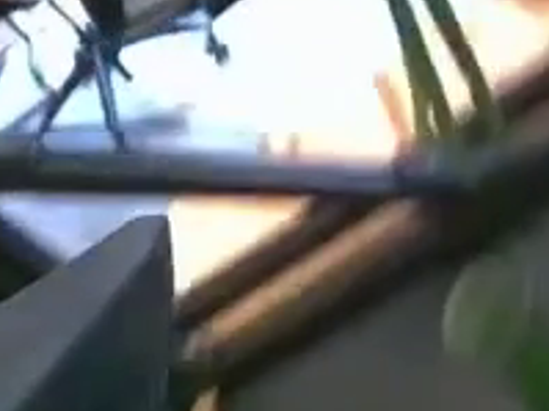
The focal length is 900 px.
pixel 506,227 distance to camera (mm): 498
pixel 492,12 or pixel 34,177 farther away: pixel 492,12
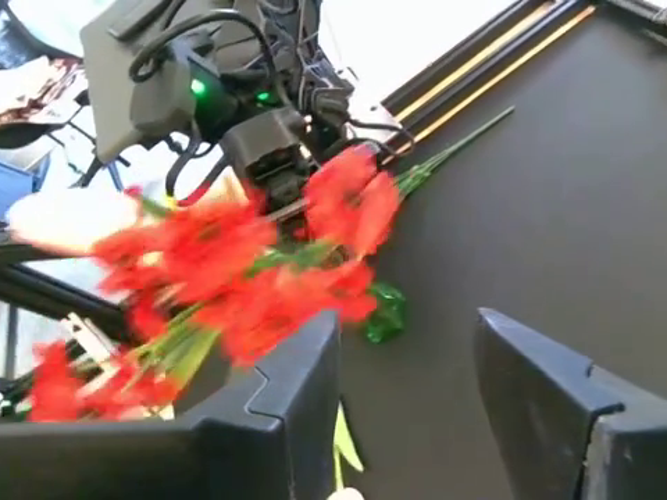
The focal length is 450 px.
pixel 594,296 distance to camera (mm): 375
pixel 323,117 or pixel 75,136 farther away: pixel 75,136
